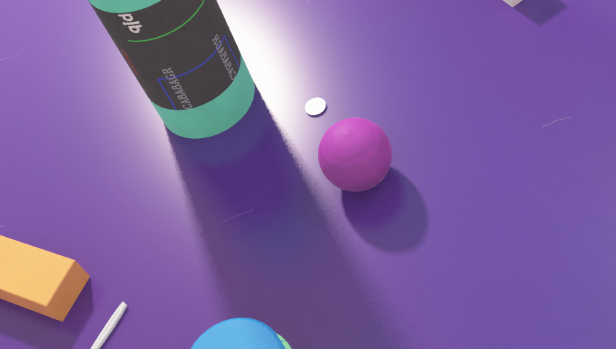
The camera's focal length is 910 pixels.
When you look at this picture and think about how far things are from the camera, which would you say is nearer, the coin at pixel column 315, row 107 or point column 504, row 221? Going with point column 504, row 221.
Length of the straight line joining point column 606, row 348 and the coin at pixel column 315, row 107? Just about 0.309m.
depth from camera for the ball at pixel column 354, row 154 0.666m from the camera.
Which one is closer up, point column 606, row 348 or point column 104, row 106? It's point column 606, row 348.
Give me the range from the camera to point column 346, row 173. The camera is 0.672m from point column 346, row 173.
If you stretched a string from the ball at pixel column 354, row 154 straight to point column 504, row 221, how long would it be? It's about 0.119m.
